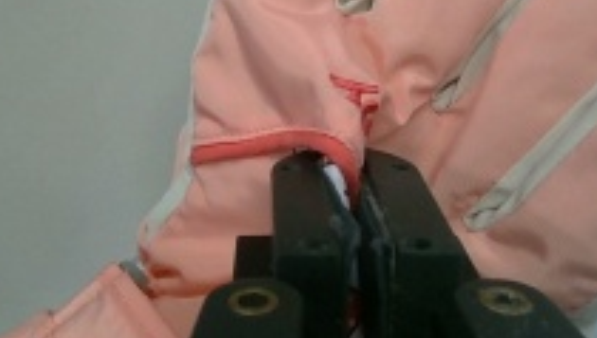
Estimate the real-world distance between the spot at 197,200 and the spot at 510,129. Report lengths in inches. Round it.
2 in

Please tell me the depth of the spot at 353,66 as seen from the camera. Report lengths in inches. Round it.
4 in

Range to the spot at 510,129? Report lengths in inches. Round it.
4 in

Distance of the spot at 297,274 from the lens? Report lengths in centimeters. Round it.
8 cm

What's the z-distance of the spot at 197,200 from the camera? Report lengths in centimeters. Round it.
11 cm

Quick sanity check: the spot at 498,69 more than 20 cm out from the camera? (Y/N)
N

